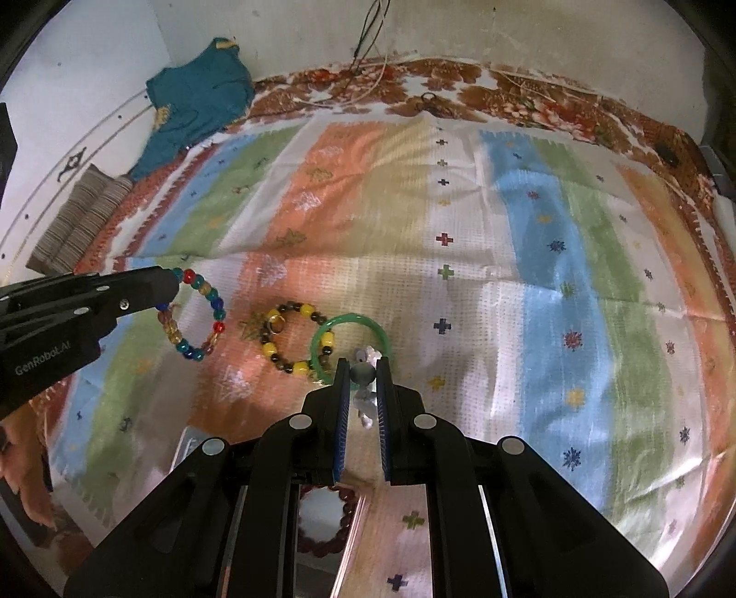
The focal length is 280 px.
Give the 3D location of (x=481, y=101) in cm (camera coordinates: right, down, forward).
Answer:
(27.9, -48.6, 52.1)

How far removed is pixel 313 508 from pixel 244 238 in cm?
33.1

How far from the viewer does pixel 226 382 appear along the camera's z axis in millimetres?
248

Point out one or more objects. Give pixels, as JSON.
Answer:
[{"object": "pale white bead bracelet", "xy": [366, 372]}, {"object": "green bangle", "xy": [352, 342]}, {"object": "yellow-and-brown bead bracelet", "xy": [295, 338]}, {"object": "small ring", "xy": [275, 324]}, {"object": "dark red bead bracelet", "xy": [324, 517]}]

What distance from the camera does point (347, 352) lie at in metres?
0.260

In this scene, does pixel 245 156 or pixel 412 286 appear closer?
pixel 412 286

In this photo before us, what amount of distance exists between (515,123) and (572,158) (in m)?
0.157

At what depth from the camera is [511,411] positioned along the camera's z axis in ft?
0.681

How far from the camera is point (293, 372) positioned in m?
0.253

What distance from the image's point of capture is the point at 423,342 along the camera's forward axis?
0.253m

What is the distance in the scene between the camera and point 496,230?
1.011 feet

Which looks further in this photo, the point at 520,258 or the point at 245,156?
the point at 245,156

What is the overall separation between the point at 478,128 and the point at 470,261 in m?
0.374

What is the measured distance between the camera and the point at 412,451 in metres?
0.070

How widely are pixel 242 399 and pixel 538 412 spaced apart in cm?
27.3

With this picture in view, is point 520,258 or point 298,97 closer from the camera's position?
point 520,258

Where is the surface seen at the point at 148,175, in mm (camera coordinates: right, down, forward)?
(-623, -357, 567)

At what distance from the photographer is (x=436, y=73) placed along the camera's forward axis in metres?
0.581
